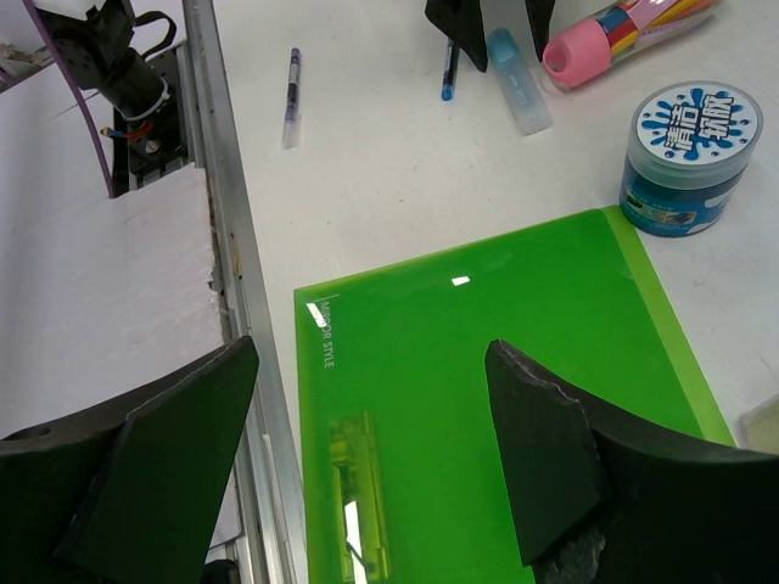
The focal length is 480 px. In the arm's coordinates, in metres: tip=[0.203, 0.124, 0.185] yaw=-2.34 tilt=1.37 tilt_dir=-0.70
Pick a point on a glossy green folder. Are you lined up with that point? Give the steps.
Glossy green folder: at (407, 501)
Where the gripper would land if lowered straight down: (458, 447)
Offset right in the image ≈ -0.033 m
Offset up in the image ≈ -0.031 m
Image right, in the arm's axes = (cos(yaw), sin(yaw)) = (cos(-2.34), sin(-2.34)) = (-0.696, -0.718)
Image up, in the arm's axes = (-sin(yaw), cos(yaw)) = (0.718, -0.696)
Move = offset right × image right + offset up × image up = -0.033 × (-0.696, -0.718) + (-0.031) × (0.718, -0.696) = (0.001, 0.045) m
Goal = tip + move = (0.203, 0.124) + (0.001, 0.045) = (0.204, 0.169) m
Length of the move = √(0.001² + 0.045²) = 0.045 m
Lined up (within 0.02 m)? 0.045 ≥ 0.02, so no
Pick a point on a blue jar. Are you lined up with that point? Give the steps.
Blue jar: at (696, 133)
Where the gripper would land if lowered straight down: (458, 447)
Offset right in the image ≈ 0.152 m
Offset up in the image ≈ 0.147 m
Image right, in the arm's axes = (cos(yaw), sin(yaw)) = (cos(-2.34), sin(-2.34)) = (-0.696, -0.718)
Image up, in the arm's axes = (-sin(yaw), cos(yaw)) = (0.718, -0.696)
Move = offset right × image right + offset up × image up = 0.152 × (-0.696, -0.718) + 0.147 × (0.718, -0.696) = (0.000, -0.211) m
Goal = tip + move = (0.203, 0.124) + (0.000, -0.211) = (0.203, -0.087) m
Length of the move = √(0.000² + (-0.211)²) = 0.211 m
Lined up (within 0.02 m)? 0.211 ≥ 0.02, so no
